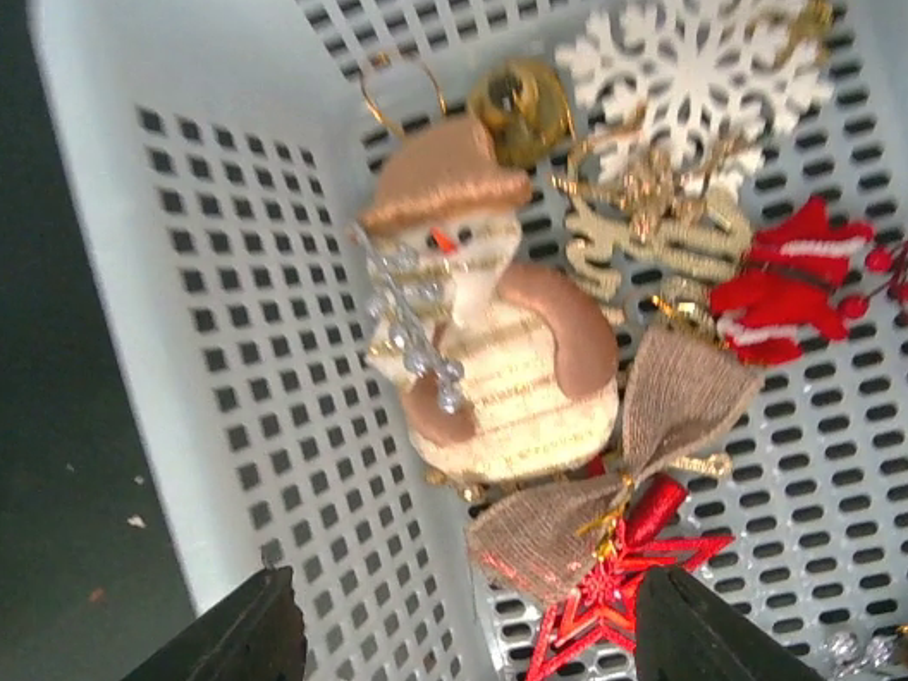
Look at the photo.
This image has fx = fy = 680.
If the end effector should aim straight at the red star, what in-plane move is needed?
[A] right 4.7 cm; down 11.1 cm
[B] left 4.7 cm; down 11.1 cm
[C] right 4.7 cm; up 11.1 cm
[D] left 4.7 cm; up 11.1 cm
A
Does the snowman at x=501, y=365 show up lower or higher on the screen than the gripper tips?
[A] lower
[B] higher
B
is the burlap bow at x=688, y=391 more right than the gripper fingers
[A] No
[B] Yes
B
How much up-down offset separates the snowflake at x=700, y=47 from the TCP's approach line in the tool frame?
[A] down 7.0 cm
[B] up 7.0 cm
B
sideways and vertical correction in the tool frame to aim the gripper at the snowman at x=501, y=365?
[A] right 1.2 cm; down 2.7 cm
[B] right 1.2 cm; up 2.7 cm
A
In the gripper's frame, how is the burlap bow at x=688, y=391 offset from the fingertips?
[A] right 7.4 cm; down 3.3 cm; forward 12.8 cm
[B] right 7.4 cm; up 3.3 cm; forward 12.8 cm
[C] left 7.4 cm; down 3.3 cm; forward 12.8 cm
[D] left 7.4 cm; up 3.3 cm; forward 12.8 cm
A
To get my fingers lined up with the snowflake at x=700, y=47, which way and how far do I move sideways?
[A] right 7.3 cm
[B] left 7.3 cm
A
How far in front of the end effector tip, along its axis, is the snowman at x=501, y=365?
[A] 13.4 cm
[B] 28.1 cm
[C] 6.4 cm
A
